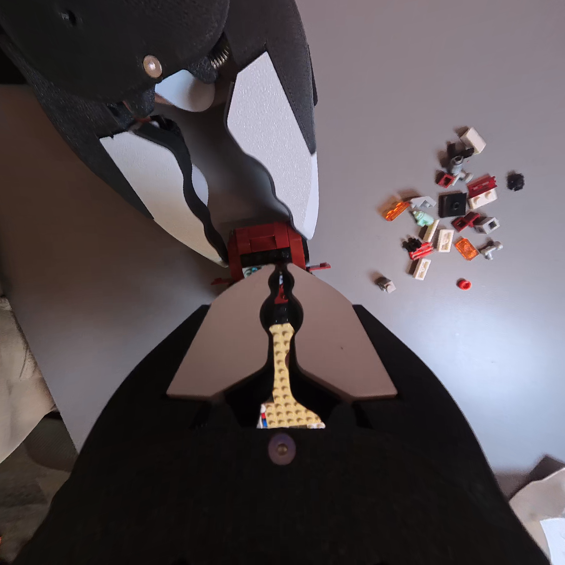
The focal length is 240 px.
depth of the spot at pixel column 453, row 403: 6.2 centimeters
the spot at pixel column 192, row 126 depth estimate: 16.6 centimeters
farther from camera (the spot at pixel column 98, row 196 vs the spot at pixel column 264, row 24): the spot at pixel column 98, row 196
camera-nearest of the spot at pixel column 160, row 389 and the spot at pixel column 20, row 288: the spot at pixel column 160, row 389
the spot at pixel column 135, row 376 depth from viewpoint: 6.8 centimeters
